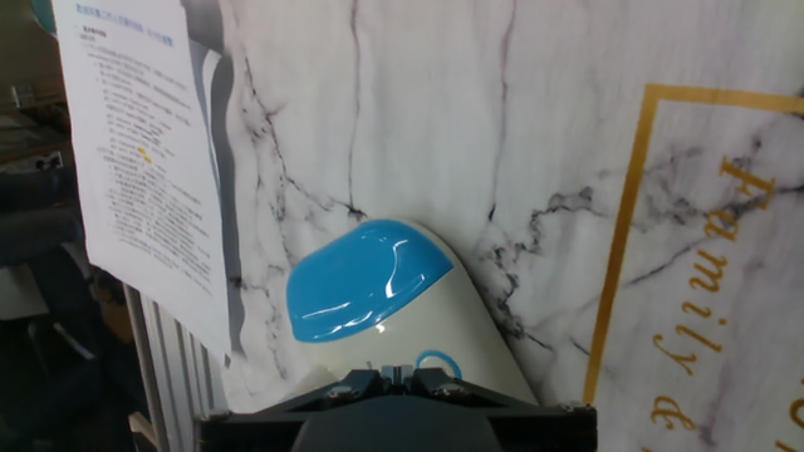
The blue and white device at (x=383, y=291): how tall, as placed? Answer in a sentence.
In this pose, the height of the blue and white device at (x=383, y=291) is 3.4 cm.
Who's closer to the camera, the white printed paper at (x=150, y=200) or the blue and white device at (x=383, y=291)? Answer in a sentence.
In this photo, of the white printed paper at (x=150, y=200) and the blue and white device at (x=383, y=291), the one closer to the camera is the blue and white device.
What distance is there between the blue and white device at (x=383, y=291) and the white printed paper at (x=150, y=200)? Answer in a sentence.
The distance separating the blue and white device at (x=383, y=291) and the white printed paper at (x=150, y=200) is roughly 30.2 cm.
